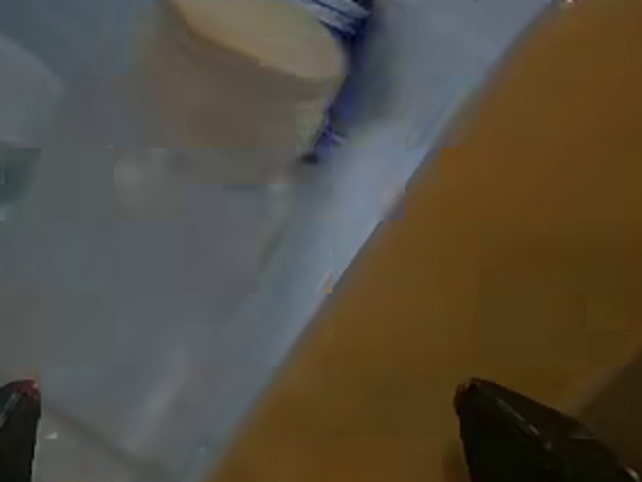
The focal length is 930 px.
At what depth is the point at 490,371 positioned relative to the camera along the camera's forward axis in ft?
0.37

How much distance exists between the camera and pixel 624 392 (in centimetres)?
10.4

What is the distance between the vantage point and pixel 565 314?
108mm

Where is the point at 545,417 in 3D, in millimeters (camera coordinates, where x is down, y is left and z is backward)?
(18, -22, -94)

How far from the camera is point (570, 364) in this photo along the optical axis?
10.7cm

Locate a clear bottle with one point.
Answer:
[144,262]

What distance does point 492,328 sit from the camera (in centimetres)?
11.3

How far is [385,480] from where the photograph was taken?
4.74 inches

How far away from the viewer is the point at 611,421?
0.10m

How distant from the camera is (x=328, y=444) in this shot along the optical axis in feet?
0.42
